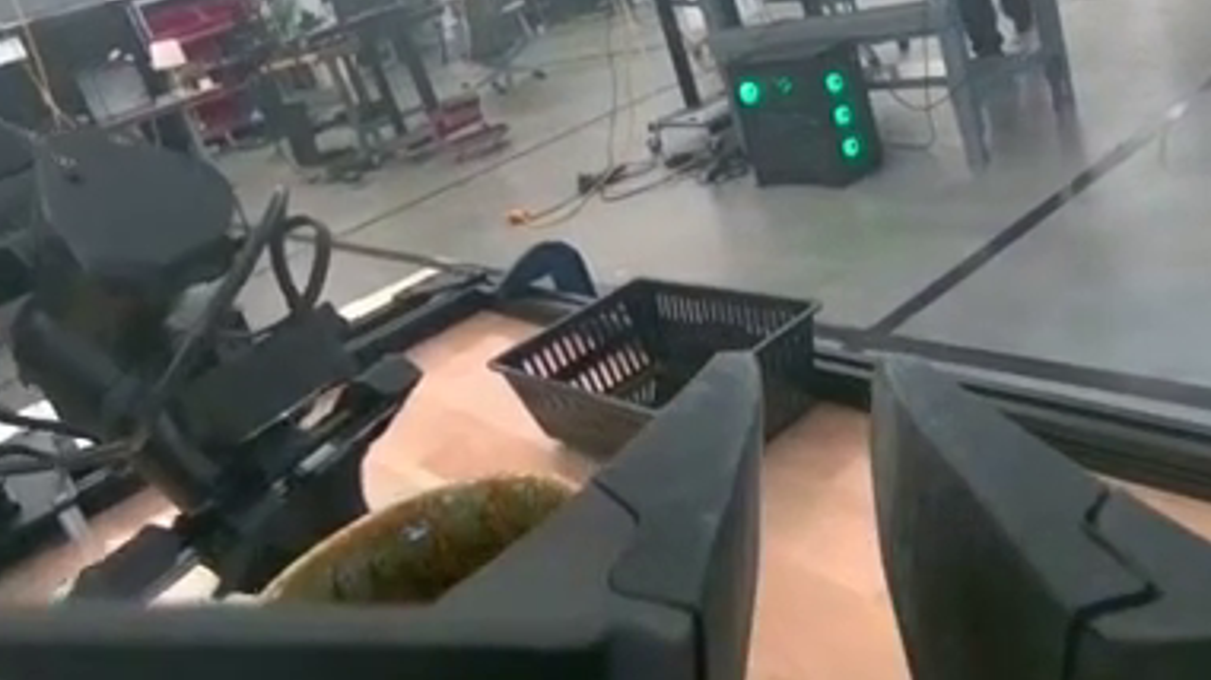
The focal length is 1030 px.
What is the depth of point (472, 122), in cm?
502.9
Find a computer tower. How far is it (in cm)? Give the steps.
Pixel: (796, 87)
Edges: (789, 53), (821, 186)
Apparent size = √((821 - 789)² + (186 - 53)²) = 137 px
Real size ≈ 51.4 cm
Distance from the camera = focal length · real size / apparent size = 1030 · 51.4 / 137 = 386.4 cm
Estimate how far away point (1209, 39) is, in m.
3.82
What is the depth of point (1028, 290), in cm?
261.3
